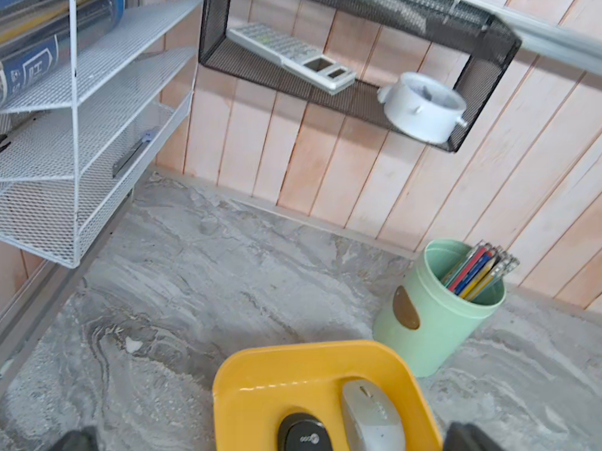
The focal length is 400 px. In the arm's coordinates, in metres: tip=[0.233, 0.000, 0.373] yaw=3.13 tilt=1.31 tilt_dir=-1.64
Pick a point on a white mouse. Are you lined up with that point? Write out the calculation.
White mouse: at (374, 430)
Going straight down, the gripper lands: below the picture
Error right in the picture: about 0.187 m
Error up in the picture: about 0.137 m
Picture right, in the arm's axes = (cos(yaw), sin(yaw)) = (cos(3.13), sin(3.13)) = (-1.000, 0.012)
Picture up, in the arm's axes = (-sin(yaw), cos(yaw)) = (-0.012, -1.000)
Move = error right * picture right + error up * picture up = 0.187 * (-1.000, 0.012) + 0.137 * (-0.012, -1.000) = (-0.189, -0.135) m
Target = tip + move = (0.233, 0.000) + (-0.189, -0.135) = (0.044, -0.135) m
Length of the move = sqrt((-0.189)^2 + (-0.135)^2) = 0.232 m
Lined up (within 0.02 m)? 0.232 >= 0.02, so no
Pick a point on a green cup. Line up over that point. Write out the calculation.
Green cup: at (426, 320)
Going straight down, the gripper lands: below the picture
Error right in the picture: about 0.251 m
Error up in the picture: about 0.239 m
Picture right, in the arm's axes = (cos(yaw), sin(yaw)) = (cos(3.13), sin(3.13)) = (-1.000, 0.012)
Picture up, in the arm's axes = (-sin(yaw), cos(yaw)) = (-0.012, -1.000)
Move = error right * picture right + error up * picture up = 0.251 * (-1.000, 0.012) + 0.239 * (-0.012, -1.000) = (-0.254, -0.236) m
Target = tip + move = (0.233, 0.000) + (-0.254, -0.236) = (-0.021, -0.236) m
Length of the move = sqrt((-0.254)^2 + (-0.236)^2) = 0.347 m
Lined up already (within 0.02 m)? 0.347 >= 0.02, so no
